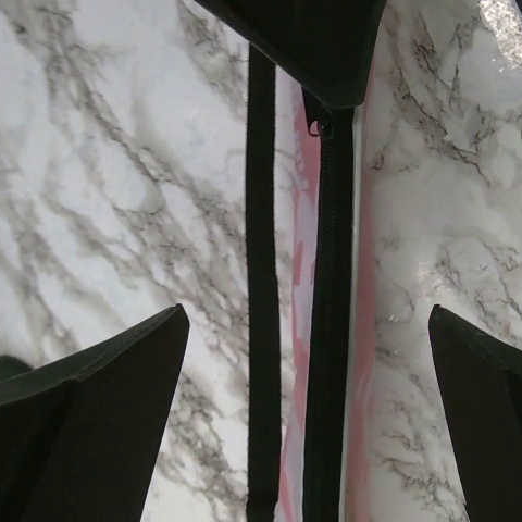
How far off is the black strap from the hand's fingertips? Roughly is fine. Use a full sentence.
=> The gap between the jaw tips and the black strap is about 225 mm.
